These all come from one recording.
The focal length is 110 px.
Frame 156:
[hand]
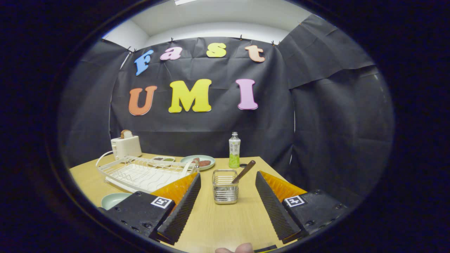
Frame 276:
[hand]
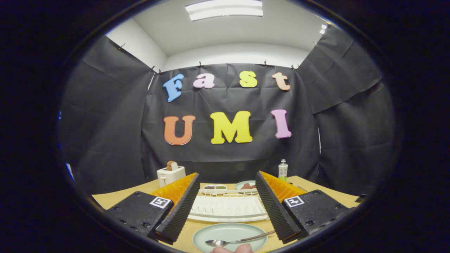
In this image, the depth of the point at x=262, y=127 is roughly 96 cm.
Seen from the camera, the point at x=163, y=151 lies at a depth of 90 cm.
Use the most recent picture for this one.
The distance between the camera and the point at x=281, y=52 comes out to 117 cm.
